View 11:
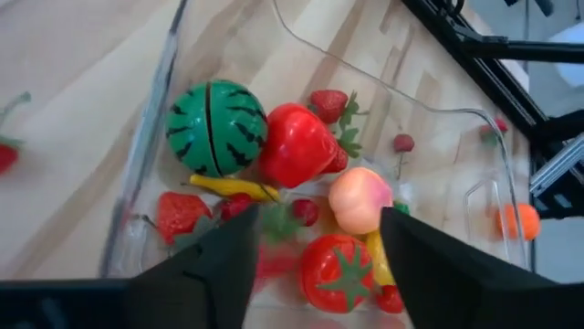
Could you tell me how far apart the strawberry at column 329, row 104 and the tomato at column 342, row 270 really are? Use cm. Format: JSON {"value_cm": 14.4}
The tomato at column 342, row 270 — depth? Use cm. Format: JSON {"value_cm": 19.2}
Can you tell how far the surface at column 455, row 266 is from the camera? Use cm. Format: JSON {"value_cm": 6.5}
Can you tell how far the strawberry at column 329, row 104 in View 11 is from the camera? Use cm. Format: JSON {"value_cm": 26.6}
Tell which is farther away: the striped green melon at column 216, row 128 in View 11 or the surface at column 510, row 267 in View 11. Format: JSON {"value": "striped green melon at column 216, row 128 in View 11"}
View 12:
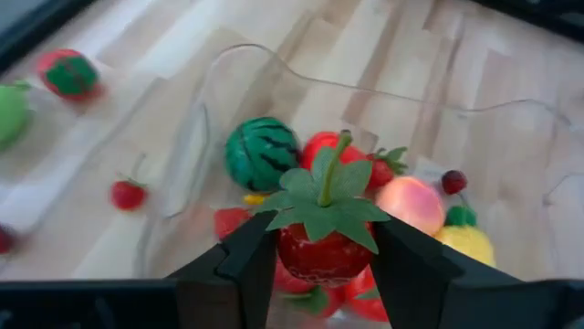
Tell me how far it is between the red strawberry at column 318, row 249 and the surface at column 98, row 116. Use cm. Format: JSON {"value_cm": 28.6}
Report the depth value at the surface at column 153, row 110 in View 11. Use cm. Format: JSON {"value_cm": 20.7}
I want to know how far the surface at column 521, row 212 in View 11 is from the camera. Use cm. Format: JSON {"value_cm": 38.3}
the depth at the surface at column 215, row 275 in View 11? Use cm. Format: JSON {"value_cm": 6.2}
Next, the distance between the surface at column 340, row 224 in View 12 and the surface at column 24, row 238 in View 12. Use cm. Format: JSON {"value_cm": 27.2}
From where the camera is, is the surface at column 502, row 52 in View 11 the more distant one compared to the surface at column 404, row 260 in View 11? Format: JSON {"value": true}
